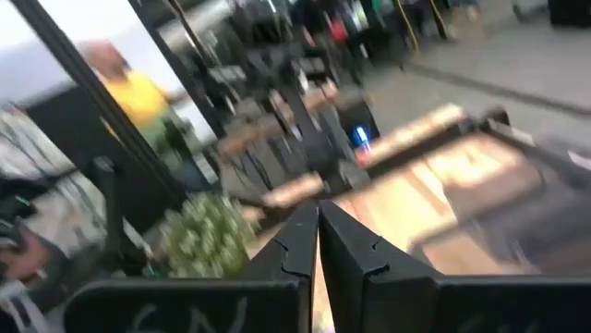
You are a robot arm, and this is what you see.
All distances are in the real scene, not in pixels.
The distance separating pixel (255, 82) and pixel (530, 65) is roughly 10.6 feet.
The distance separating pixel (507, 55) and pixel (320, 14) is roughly 6.8 feet.
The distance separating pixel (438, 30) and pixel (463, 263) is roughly 15.4 feet.
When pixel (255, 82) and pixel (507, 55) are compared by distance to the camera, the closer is pixel (255, 82).
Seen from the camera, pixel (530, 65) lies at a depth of 8.8 feet.
